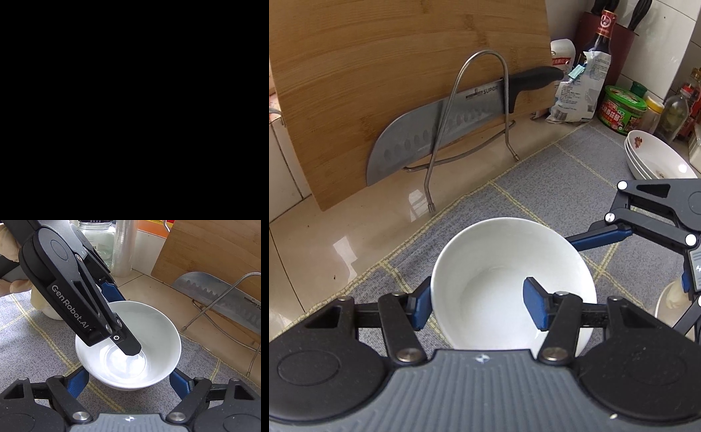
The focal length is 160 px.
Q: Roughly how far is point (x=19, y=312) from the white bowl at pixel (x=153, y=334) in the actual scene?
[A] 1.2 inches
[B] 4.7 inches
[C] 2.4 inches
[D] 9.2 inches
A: D
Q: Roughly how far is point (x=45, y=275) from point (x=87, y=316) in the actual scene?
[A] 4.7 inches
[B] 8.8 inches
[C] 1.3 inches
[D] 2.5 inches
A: C
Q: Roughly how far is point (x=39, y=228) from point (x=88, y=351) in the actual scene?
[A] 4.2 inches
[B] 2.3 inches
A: A
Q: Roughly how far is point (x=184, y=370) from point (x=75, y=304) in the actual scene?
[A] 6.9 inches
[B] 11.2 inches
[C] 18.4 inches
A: A
